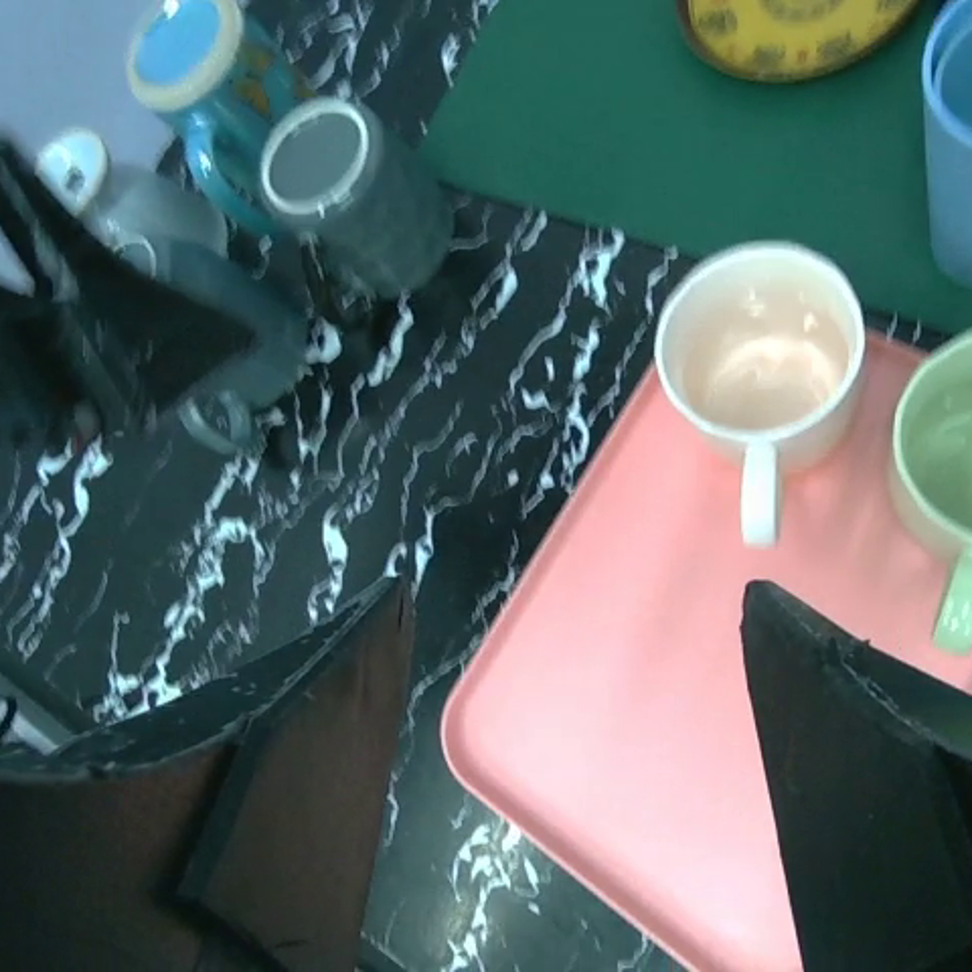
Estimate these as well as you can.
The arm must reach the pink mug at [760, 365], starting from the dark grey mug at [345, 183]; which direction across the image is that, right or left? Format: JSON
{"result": "right"}
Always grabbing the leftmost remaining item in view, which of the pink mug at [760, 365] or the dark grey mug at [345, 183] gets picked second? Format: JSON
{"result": "the pink mug"}
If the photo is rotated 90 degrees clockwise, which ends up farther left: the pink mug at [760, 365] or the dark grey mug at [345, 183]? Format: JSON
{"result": "the pink mug"}
